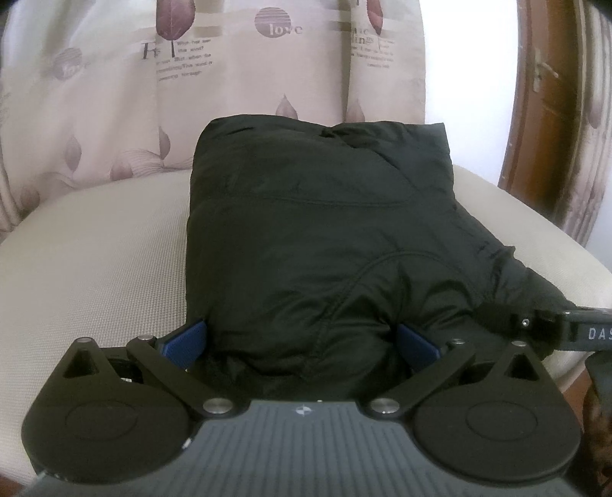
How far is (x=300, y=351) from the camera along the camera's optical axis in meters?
0.137

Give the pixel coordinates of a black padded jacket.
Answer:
[318,229]

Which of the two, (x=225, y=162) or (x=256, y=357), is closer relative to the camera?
(x=256, y=357)

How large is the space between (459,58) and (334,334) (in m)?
0.859

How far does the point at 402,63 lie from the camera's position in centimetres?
54.1

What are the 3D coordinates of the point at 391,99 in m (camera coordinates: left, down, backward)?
(-0.218, -0.387, -0.593)

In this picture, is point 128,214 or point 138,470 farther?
point 128,214

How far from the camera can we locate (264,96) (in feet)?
1.796

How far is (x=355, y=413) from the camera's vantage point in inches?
2.29

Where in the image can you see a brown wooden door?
(542, 96)

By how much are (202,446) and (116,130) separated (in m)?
0.681

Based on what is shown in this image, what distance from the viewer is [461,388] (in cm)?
6.1

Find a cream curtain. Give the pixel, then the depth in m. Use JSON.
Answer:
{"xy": [171, 77], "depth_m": 0.432}

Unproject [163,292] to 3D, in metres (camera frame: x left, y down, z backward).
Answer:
(0.148, 0.036, -0.280)

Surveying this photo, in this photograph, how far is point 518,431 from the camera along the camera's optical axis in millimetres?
40

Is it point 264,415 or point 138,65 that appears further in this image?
point 138,65

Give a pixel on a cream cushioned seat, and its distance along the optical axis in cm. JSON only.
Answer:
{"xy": [96, 260], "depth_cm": 31.7}

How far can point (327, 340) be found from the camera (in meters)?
0.140

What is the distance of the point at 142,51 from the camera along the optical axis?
0.413m

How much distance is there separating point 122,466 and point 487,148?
106.0 cm

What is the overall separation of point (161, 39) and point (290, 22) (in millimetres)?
271
